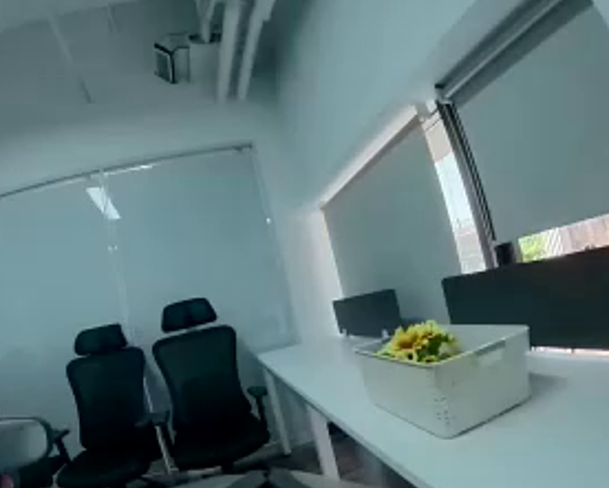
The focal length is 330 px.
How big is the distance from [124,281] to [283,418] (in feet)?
4.848

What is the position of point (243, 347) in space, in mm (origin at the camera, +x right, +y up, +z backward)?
(-430, -728, -2250)

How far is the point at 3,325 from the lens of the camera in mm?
1805

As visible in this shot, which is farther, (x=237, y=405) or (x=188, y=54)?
(x=188, y=54)

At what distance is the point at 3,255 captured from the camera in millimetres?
1920

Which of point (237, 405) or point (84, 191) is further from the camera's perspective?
point (84, 191)

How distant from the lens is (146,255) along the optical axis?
2.210 m

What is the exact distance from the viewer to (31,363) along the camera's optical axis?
1800 millimetres

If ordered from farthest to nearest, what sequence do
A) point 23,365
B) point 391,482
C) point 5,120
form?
1. point 5,120
2. point 23,365
3. point 391,482

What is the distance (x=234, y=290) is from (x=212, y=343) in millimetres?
506

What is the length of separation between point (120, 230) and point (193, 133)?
0.931 m

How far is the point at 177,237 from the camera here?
7.554 ft

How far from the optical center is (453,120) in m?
1.309

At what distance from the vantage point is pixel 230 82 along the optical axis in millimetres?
2584

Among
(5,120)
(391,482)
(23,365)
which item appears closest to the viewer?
(391,482)

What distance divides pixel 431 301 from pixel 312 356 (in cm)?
65.7

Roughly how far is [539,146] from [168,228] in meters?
2.180

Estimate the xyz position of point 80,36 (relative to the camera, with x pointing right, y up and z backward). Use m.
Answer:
(-1.879, 1.900, -2.413)

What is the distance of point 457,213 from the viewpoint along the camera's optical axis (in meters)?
1.367

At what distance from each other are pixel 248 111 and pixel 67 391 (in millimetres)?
2529

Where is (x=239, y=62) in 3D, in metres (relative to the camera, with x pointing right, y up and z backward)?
(-0.461, 1.362, -2.388)

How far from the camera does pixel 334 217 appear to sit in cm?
241.4
